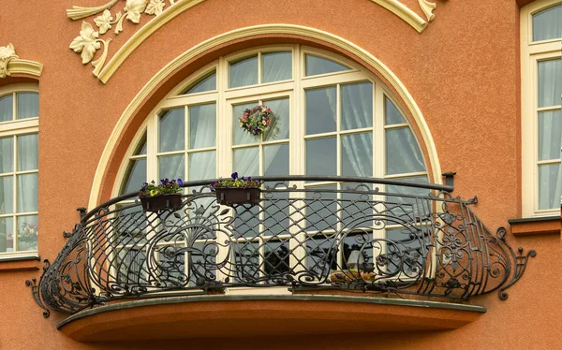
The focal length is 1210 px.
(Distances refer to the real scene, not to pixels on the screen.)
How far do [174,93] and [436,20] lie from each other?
10.2ft

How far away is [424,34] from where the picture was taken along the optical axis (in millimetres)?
11719

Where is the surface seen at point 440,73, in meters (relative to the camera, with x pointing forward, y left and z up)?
(11.55, -1.52, 0.97)

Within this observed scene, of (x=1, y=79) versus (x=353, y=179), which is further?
(x=1, y=79)

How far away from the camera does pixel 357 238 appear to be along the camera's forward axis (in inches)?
458

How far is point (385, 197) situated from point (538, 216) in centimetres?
161

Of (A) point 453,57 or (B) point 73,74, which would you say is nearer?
(A) point 453,57

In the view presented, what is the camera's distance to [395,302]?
10.7 metres

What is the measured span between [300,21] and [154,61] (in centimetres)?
176

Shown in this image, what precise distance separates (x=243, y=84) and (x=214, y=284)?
8.73ft

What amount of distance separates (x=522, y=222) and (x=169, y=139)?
13.8 feet

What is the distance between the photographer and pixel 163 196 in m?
11.3

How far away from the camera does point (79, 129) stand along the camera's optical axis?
13352mm

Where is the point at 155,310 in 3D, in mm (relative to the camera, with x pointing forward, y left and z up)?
(11305, 1175, -1263)

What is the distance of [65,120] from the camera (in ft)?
44.2

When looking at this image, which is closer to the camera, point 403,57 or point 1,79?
point 403,57

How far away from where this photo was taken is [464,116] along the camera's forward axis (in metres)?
11.3

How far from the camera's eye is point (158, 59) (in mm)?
13078

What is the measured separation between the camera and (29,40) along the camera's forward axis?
1395 centimetres

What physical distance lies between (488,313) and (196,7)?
4629mm

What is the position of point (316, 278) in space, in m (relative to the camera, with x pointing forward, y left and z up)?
(11.61, -0.34, -0.99)
